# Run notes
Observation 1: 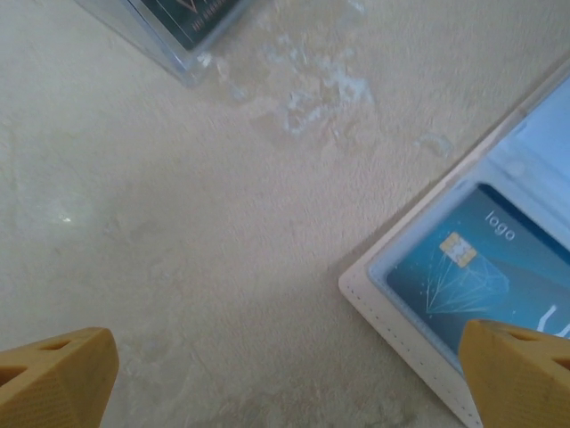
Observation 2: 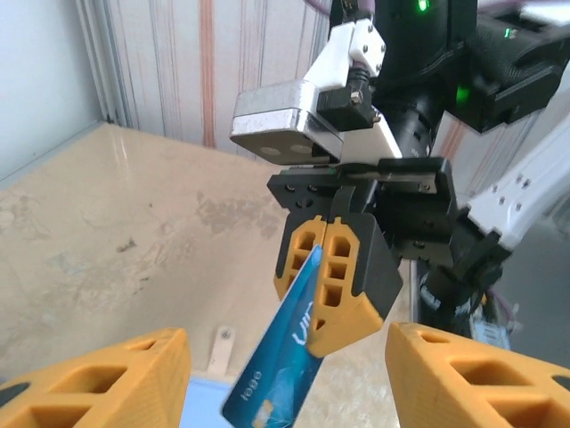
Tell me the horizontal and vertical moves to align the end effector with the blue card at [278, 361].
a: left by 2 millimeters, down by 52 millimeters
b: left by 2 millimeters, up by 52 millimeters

a

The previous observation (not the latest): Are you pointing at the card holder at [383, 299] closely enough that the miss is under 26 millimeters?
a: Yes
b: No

b

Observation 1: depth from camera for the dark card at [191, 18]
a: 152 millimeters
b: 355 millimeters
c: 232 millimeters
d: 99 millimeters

a

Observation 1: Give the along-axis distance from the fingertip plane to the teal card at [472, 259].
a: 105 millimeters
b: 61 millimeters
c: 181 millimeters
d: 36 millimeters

d

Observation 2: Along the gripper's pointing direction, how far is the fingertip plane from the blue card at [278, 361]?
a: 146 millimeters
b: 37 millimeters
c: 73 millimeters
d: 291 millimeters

b

